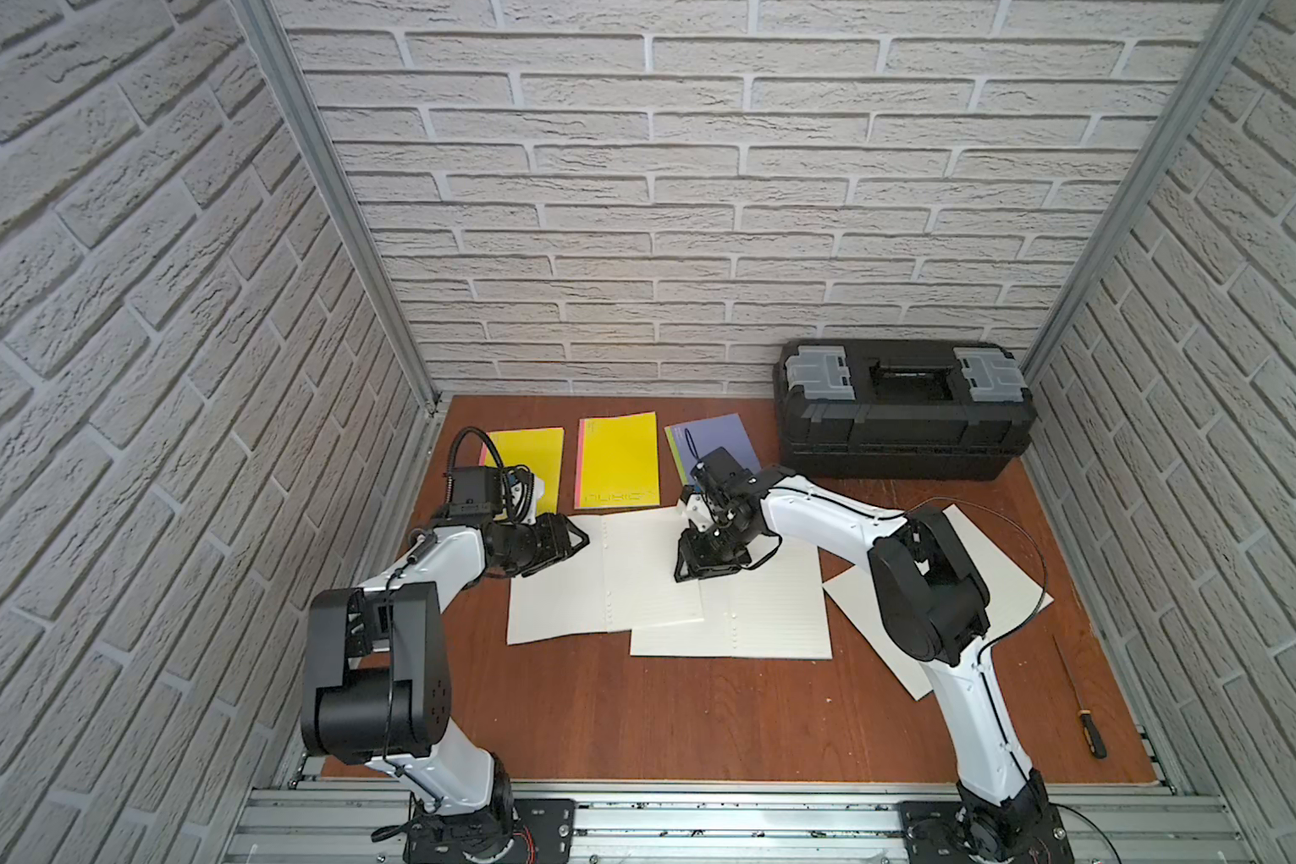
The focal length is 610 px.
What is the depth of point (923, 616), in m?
0.573
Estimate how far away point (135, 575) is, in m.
0.604
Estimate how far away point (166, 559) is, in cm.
64.0
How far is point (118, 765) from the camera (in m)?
0.592
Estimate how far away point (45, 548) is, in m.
0.518
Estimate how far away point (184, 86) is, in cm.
65.5
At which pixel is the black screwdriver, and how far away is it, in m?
(1090, 730), 0.831 m
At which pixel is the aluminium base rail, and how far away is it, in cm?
(623, 833), 77.2 cm
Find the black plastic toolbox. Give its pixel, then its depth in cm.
(847, 409), 98.7 cm
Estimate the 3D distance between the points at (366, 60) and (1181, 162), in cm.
111.6
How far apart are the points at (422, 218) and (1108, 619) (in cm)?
128.0
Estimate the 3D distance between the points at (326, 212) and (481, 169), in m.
0.244
